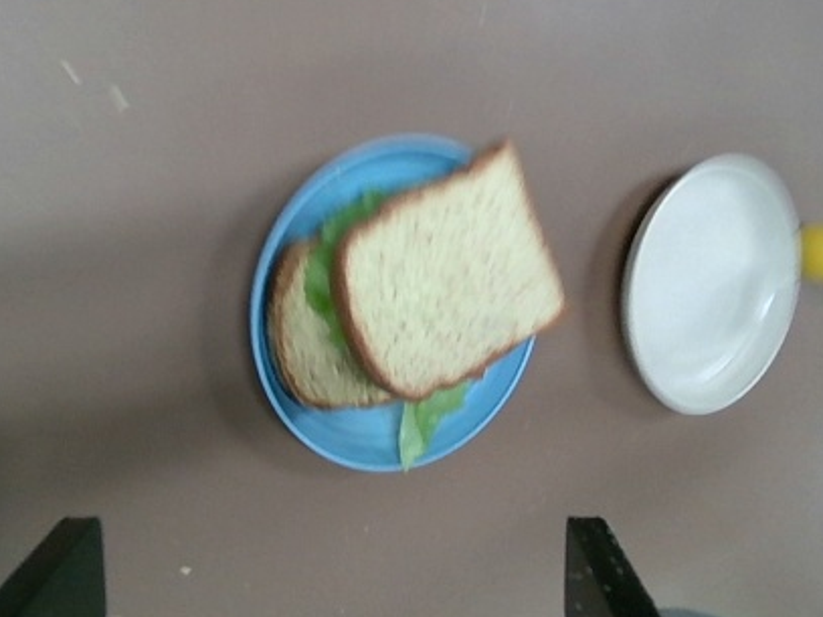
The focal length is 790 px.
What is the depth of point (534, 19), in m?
0.523
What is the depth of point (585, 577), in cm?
13.3
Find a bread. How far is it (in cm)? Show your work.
Location: (445, 280)
Endpoints: (404, 192), (489, 362)
Apparent span = sqrt((489 - 404)^2 + (362 - 192)^2) = 190 px
True span ≈ 10.5 cm
Depth = focal length * true span / apparent span = 790 * 10.5 / 190 = 43.7 cm
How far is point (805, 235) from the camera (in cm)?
67.5
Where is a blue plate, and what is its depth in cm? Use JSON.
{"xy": [360, 435], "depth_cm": 47.7}
